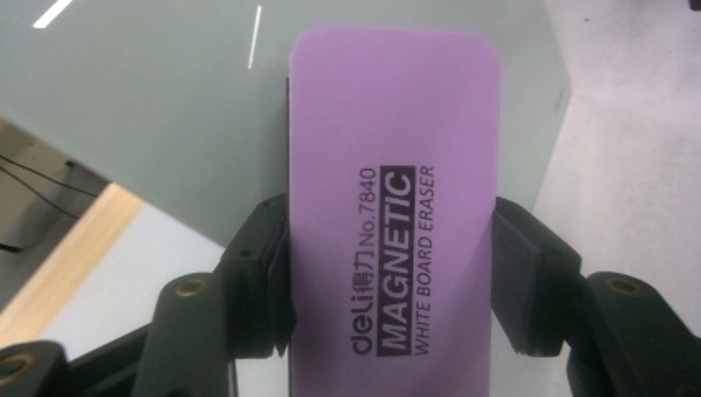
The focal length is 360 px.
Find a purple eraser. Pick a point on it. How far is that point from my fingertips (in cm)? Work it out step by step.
Where the fingertips would meet: pixel (381, 222), depth ≈ 11.4 cm
Purple eraser: pixel (395, 88), depth ≈ 8.6 cm
Forward = object depth - fingertip depth = 8.6 - 11.4 = -2.8 cm
Right of the fingertips ≈ 0.1 cm
Down from the fingertips ≈ -3.4 cm
Straight-line distance = √(forward² + right² + down²) = √((-2.8)² + 0.1² + (-3.4)²) = 4.4 cm
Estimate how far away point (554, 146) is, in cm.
23.8
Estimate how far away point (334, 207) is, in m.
0.085
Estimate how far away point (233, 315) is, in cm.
7.1
